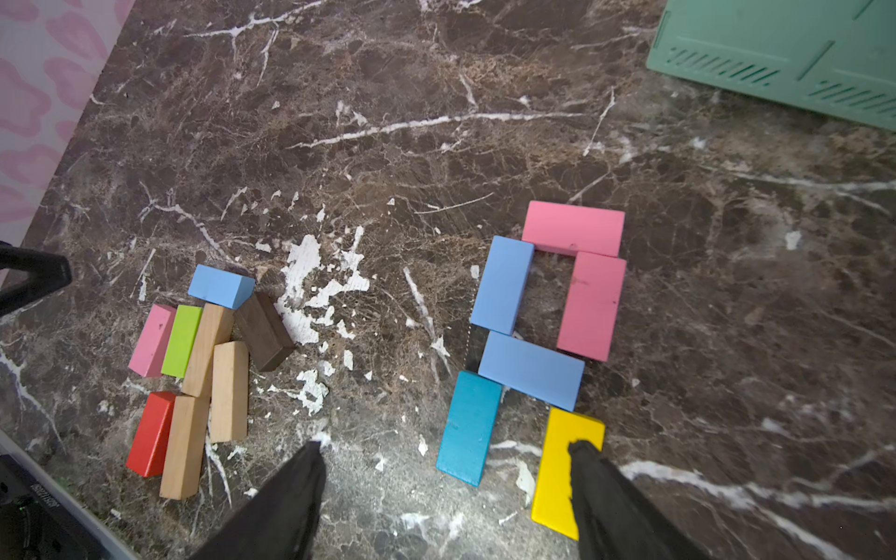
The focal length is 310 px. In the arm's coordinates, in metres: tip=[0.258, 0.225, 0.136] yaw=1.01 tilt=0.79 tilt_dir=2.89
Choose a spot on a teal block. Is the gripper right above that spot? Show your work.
Teal block: at (469, 427)
Going straight down, the gripper lands at: (501, 415)
Offset right in the picture ≈ -0.018 m
Offset up in the picture ≈ -0.007 m
Picture right, in the arm's axes = (cos(yaw), sin(yaw)) = (cos(1.01), sin(1.01)) = (0.532, 0.847)
Picture up, in the arm's axes = (-sin(yaw), cos(yaw)) = (-0.847, 0.532)
Move = offset right × picture right + offset up × picture up = -0.018 × (0.532, 0.847) + (-0.007) × (-0.847, 0.532) = (-0.004, -0.019) m
New position = tip + move = (0.258, 0.225) + (-0.004, -0.019) = (0.254, 0.206) m
Length of the move = √((-0.004)² + (-0.019)²) = 0.019 m
Lined up (within 0.02 m)? 0.019 < 0.02, so yes
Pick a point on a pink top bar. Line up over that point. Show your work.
Pink top bar: at (573, 227)
Going straight down, the gripper lands at: (501, 415)
Offset right in the picture ≈ 0.055 m
Offset up in the picture ≈ 0.112 m
Picture right, in the arm's axes = (cos(yaw), sin(yaw)) = (cos(1.01), sin(1.01)) = (0.532, 0.847)
Picture up, in the arm's axes = (-sin(yaw), cos(yaw)) = (-0.847, 0.532)
Move = offset right × picture right + offset up × picture up = 0.055 × (0.532, 0.847) + 0.112 × (-0.847, 0.532) = (-0.066, 0.106) m
New position = tip + move = (0.258, 0.225) + (-0.066, 0.106) = (0.192, 0.331) m
Length of the move = √((-0.066)² + 0.106²) = 0.125 m
Already lined up (within 0.02 m)? 0.125 ≥ 0.02, so no
